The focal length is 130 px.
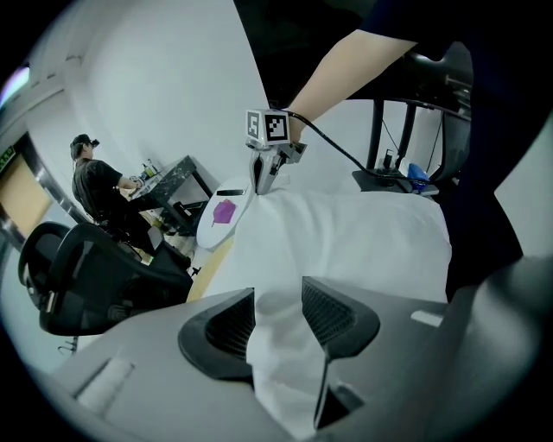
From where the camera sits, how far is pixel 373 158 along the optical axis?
1.908 feet

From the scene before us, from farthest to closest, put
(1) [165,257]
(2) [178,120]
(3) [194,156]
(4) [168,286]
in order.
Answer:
1. (3) [194,156]
2. (2) [178,120]
3. (1) [165,257]
4. (4) [168,286]

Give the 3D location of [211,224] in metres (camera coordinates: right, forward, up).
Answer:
(-0.472, 0.867, -0.050)

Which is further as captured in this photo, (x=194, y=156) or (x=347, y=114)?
(x=194, y=156)

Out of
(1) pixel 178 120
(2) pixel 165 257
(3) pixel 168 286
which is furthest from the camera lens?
(1) pixel 178 120

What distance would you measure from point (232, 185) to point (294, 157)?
0.85 meters

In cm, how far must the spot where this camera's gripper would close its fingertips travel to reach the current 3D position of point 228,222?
79.9

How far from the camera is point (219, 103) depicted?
26.03 inches

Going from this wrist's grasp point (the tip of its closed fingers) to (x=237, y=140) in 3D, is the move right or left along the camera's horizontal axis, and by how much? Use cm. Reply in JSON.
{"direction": "left", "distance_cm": 31.1}

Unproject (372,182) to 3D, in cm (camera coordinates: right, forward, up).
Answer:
(47.4, 55.6, 17.2)

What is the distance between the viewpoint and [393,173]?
487 mm

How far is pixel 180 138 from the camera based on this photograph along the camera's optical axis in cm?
85.2

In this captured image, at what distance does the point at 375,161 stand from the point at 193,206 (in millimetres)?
1637

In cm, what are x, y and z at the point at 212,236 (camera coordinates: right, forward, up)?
(-43.4, 80.4, -12.7)

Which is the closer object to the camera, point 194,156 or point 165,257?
point 165,257

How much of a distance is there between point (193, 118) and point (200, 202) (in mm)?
833

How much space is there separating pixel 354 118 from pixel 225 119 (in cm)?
86.8

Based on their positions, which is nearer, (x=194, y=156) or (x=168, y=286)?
(x=168, y=286)

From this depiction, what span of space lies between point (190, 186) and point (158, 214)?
32.33 inches

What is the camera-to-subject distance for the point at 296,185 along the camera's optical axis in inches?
44.72

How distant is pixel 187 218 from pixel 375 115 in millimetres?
1610

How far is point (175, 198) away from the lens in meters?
1.40

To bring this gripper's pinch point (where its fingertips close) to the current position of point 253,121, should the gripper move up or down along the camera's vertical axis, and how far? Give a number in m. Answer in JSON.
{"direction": "up", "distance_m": 0.248}

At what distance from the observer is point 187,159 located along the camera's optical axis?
95.2 centimetres

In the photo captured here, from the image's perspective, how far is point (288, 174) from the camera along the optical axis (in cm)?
106.4

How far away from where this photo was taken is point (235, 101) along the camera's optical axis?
656 millimetres

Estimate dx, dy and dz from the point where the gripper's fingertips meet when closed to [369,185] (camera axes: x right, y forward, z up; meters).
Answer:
(0.441, 0.443, 0.210)
